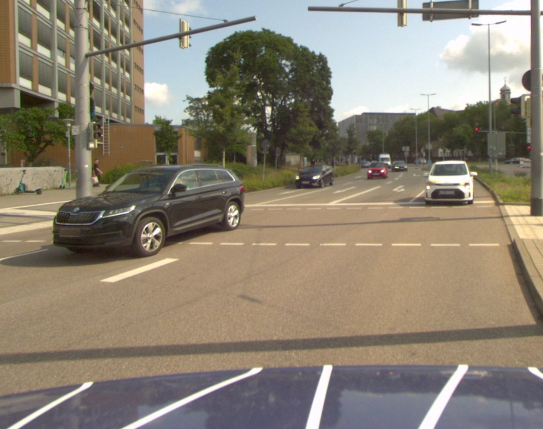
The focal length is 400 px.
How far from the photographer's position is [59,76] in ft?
136

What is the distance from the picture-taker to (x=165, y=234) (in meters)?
8.06

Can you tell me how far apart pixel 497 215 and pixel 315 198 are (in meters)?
9.67

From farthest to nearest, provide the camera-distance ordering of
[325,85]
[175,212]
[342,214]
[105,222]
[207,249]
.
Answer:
[325,85]
[342,214]
[207,249]
[175,212]
[105,222]

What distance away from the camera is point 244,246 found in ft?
29.0

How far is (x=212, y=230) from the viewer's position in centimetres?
970

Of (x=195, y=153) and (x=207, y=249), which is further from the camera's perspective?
(x=195, y=153)

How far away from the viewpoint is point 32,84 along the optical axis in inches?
1442

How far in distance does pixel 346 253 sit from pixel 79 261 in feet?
16.6

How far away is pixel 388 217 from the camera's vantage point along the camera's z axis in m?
10.8

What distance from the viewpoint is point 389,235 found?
849 centimetres

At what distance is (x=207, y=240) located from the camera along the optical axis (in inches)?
388

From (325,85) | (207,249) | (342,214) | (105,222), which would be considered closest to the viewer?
(105,222)

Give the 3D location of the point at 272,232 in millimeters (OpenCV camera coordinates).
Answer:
(115, 436, 10264)

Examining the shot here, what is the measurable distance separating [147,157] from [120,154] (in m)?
2.37

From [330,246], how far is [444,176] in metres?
6.90

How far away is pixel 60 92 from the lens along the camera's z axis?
42024 millimetres

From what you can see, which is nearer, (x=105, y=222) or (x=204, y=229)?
(x=105, y=222)

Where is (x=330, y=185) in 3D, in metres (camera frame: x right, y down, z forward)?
(4.23, -1.96, 27.22)

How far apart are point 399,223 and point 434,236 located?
168 centimetres

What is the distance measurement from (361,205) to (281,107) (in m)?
47.0

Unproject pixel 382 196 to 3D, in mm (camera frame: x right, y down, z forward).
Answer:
(4720, -716, 16153)

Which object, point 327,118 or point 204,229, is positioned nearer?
point 204,229
